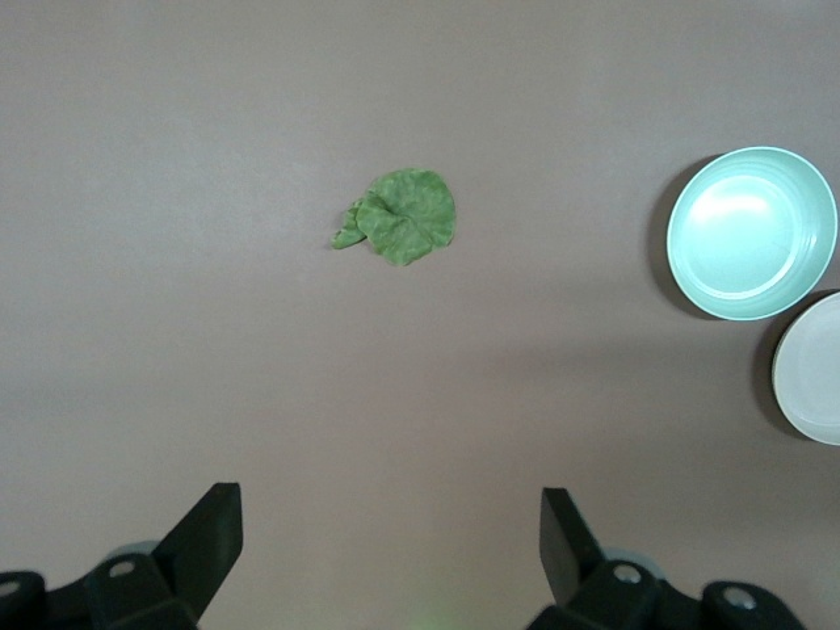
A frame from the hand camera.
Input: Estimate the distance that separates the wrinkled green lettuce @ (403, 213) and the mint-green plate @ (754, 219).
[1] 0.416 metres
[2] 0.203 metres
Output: [1]
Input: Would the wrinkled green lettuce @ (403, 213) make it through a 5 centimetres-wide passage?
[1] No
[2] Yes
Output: [1]
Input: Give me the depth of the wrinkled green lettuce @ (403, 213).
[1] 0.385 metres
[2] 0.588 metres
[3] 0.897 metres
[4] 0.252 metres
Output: [2]
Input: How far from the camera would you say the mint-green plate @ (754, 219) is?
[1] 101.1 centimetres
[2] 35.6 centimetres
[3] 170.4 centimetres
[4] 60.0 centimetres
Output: [4]
